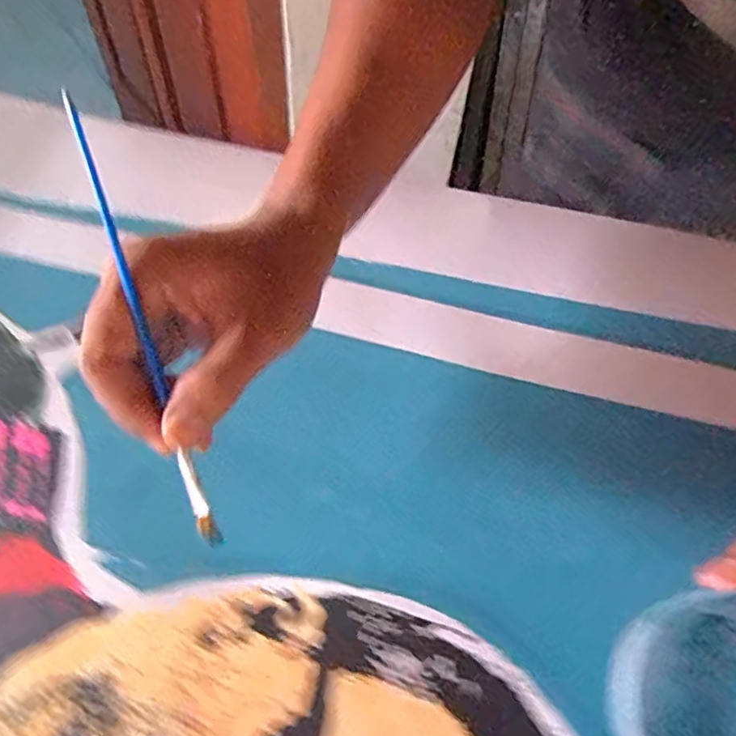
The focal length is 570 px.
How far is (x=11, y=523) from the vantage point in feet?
0.857

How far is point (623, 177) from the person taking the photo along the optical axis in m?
0.407

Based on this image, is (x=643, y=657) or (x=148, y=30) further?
(x=148, y=30)

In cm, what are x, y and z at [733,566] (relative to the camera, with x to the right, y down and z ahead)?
(14.4, 8.0, 23.1)

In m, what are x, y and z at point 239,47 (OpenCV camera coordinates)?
(-0.184, -0.445, 0.825)

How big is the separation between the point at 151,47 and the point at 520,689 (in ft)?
2.593

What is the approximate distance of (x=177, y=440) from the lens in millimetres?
200

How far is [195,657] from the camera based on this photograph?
9.28 inches

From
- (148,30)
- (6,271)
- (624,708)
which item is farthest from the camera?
(148,30)

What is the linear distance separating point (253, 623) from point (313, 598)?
29 millimetres

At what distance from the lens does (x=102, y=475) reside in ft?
0.903

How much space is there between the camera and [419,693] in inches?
9.21

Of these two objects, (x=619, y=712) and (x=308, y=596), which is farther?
(x=308, y=596)

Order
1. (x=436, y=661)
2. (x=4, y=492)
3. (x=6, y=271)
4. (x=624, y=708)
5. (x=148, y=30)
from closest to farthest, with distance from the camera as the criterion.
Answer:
(x=624, y=708) → (x=436, y=661) → (x=4, y=492) → (x=6, y=271) → (x=148, y=30)

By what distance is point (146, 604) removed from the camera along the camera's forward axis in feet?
0.806

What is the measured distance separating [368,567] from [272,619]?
2.12 inches

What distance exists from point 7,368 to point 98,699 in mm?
184

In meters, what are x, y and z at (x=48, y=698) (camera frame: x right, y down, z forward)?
(-0.135, 0.139, 0.222)

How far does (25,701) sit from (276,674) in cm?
10.4

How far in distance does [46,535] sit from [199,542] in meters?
0.073

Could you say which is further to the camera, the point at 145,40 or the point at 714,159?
the point at 145,40

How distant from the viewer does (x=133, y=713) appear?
8.75 inches

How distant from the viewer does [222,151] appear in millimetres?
823
